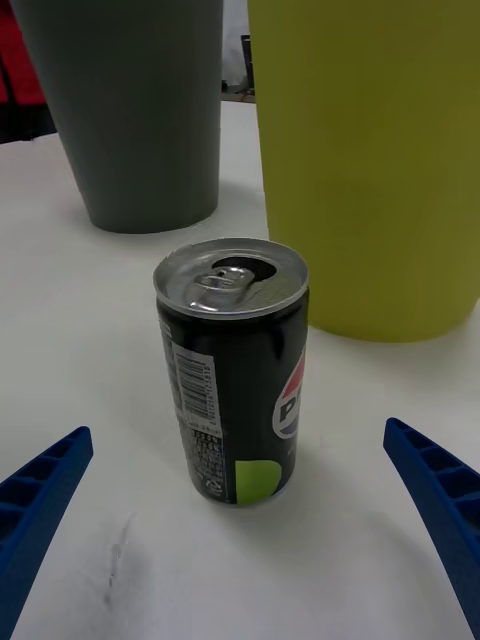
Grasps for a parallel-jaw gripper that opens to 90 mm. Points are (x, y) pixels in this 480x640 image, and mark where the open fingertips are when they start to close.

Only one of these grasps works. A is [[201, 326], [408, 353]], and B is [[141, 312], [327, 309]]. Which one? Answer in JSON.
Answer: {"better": "B", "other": "finger_hits_object"}

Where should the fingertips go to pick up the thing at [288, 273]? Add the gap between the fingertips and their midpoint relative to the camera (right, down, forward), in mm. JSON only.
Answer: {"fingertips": [[133, 343], [329, 338]], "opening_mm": 74, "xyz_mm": [-2, 7, 148]}

